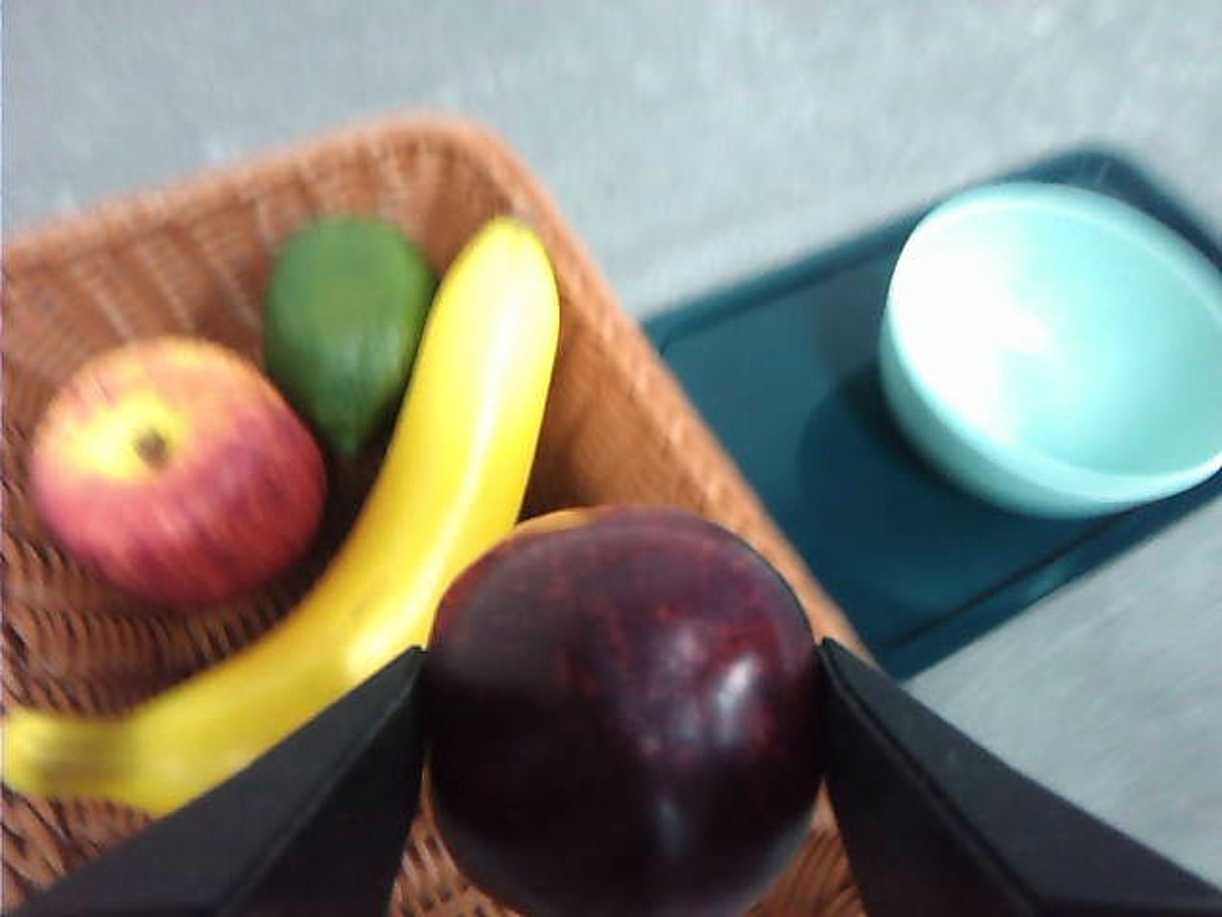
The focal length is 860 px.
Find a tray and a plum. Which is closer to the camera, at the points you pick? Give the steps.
Tray: pixel (927, 568), depth ≈ 30.6 cm
Plum: pixel (625, 759), depth ≈ 9.4 cm
Comparison: 9.4 < 30.6
Closer: plum
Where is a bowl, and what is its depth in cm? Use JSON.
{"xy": [1051, 344], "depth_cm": 35.0}
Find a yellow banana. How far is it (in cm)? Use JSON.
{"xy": [447, 491], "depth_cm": 24.7}
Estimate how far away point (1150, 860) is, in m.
0.07
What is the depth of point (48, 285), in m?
0.28
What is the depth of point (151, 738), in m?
0.19
